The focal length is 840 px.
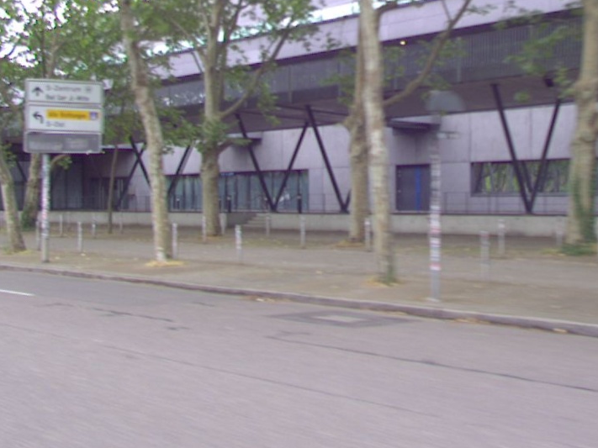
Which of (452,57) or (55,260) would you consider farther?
(452,57)

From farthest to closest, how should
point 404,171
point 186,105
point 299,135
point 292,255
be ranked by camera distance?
1. point 299,135
2. point 404,171
3. point 186,105
4. point 292,255

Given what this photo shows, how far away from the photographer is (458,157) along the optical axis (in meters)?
44.5

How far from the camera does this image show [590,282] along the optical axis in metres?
14.8

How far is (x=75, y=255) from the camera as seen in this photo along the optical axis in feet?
88.2

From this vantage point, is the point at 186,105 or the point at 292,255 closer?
the point at 292,255

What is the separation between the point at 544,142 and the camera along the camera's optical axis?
40.7m

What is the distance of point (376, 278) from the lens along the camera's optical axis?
16.6m

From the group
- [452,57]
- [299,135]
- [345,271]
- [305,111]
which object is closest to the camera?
[345,271]

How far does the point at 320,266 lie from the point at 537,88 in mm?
14949

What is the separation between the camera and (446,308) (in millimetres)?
12389

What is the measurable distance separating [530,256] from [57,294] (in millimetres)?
11027

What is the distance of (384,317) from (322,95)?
77.0ft

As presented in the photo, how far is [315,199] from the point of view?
52818 millimetres

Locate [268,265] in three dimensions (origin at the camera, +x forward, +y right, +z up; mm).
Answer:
(20633, -702, -963)

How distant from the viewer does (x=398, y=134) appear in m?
47.5

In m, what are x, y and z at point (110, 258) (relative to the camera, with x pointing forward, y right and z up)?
(24.91, -5.40, -0.94)

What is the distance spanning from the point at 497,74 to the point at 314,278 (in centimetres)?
1444

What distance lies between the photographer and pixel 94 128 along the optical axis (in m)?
22.8

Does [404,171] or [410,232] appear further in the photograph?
[404,171]

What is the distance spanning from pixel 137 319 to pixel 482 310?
4.76 metres

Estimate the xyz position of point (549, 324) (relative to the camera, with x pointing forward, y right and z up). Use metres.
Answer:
(10.69, 3.25, -1.27)

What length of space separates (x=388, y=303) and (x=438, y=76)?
61.4ft
